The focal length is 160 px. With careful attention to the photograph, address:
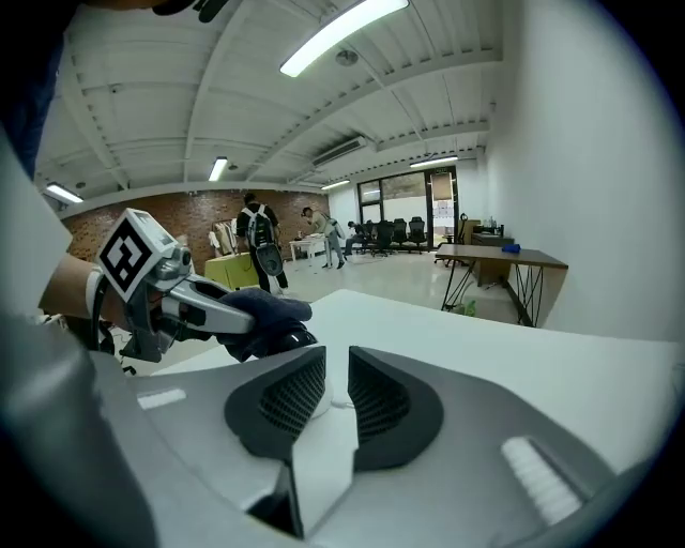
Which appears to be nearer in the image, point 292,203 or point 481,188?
point 481,188

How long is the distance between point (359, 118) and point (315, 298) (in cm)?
316.9

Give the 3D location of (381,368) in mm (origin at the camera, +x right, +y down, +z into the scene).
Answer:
(22, 54, 77)

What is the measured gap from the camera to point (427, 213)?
4.49 metres

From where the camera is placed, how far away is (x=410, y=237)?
479.0 cm

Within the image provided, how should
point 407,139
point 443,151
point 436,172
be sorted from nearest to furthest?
1. point 407,139
2. point 443,151
3. point 436,172

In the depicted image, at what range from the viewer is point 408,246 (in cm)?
479.8

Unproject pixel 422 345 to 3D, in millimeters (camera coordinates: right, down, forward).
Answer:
(159, 148, 275)

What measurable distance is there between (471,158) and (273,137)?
484.7 cm

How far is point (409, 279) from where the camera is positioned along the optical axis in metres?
2.71

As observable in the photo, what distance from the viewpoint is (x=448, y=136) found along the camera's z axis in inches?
89.22

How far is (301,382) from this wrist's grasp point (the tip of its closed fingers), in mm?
32

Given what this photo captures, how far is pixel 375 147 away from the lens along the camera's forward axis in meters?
3.09

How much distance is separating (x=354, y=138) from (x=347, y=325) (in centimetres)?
389.4

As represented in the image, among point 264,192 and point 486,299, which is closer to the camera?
point 486,299

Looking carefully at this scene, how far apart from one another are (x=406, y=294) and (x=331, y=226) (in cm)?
228.1

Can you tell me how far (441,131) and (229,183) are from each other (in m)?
5.19

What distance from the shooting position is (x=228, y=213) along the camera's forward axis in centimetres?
373.3

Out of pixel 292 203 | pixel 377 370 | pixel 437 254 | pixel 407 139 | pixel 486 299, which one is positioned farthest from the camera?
pixel 292 203

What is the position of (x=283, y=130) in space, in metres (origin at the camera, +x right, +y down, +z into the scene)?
(-1.022, -2.503, 2.295)

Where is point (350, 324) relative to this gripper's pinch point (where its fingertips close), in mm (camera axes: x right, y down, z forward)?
(33, 83, 272)

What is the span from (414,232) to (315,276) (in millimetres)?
3381

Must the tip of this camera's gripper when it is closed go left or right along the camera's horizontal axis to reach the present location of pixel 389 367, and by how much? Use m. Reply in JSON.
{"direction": "right", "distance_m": 0.033}

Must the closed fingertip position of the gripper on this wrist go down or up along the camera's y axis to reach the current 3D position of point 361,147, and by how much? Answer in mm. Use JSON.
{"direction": "up", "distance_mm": 2460}

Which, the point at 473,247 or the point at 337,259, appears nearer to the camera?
the point at 473,247

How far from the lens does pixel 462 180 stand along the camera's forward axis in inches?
136.61

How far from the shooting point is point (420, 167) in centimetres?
413.9
